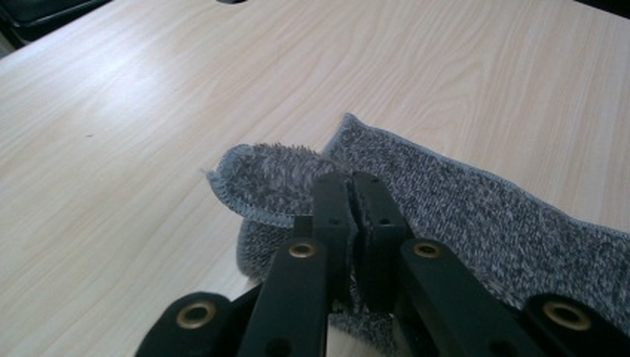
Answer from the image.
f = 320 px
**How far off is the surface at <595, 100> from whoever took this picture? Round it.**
around 0.31 m

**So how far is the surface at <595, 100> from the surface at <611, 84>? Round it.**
around 0.04 m

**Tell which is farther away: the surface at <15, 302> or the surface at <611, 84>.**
the surface at <611, 84>

